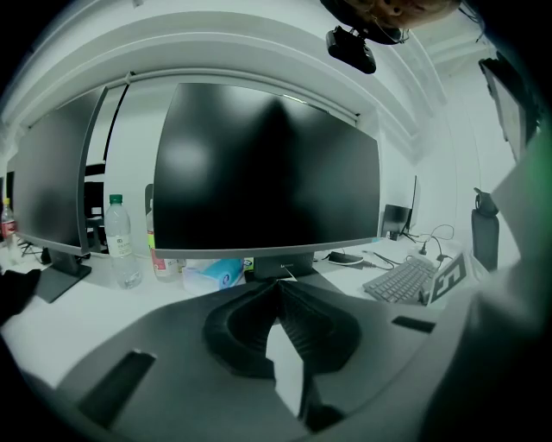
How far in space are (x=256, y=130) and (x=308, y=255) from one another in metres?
0.311

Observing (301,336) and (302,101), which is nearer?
(301,336)

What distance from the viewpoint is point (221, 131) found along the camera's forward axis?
0.176m

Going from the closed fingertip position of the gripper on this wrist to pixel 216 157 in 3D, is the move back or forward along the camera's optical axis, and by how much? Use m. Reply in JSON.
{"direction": "forward", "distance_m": 0.069}

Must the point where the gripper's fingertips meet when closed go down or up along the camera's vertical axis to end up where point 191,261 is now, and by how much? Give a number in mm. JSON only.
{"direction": "down", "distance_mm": 42}

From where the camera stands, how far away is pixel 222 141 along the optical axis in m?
0.179

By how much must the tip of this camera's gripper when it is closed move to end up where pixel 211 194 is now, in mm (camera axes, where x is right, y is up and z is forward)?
(-106, 91, 74)

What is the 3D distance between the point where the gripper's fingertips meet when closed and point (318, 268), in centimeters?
34.0

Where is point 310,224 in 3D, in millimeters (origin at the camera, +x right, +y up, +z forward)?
(67, -11, 247)

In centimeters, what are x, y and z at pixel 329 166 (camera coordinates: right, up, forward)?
(11.0, 11.1, 25.0)

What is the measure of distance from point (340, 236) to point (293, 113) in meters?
0.277

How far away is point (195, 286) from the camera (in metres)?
0.227

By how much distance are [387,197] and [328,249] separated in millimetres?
950

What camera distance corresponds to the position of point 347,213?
280 millimetres

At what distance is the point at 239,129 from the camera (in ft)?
0.606

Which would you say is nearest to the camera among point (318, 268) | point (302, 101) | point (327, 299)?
point (327, 299)

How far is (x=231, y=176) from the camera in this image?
191mm

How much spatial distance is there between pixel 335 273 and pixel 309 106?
0.453 meters

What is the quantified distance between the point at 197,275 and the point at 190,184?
6.89 inches

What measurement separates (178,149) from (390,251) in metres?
0.884

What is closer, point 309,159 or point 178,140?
point 178,140

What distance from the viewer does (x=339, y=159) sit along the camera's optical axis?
25.8 cm

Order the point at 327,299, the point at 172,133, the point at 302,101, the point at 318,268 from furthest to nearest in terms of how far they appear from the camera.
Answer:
the point at 318,268
the point at 302,101
the point at 172,133
the point at 327,299

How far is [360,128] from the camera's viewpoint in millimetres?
850

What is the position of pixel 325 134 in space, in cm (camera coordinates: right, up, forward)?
(10.5, 18.2, 24.1)

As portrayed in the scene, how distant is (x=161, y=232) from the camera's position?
0.532 feet

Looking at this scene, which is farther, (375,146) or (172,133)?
(375,146)
